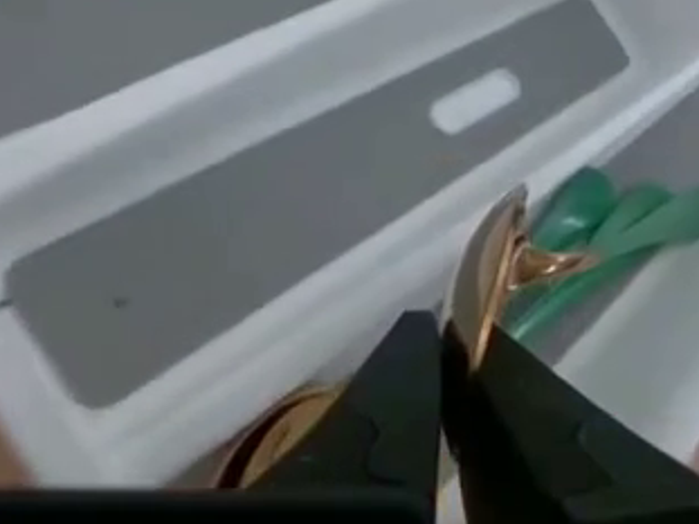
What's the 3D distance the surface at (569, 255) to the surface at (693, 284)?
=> Straight line: 45 millimetres.
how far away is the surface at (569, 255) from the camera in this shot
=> 222 millimetres from the camera.
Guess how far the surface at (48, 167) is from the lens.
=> It's 154 millimetres away.
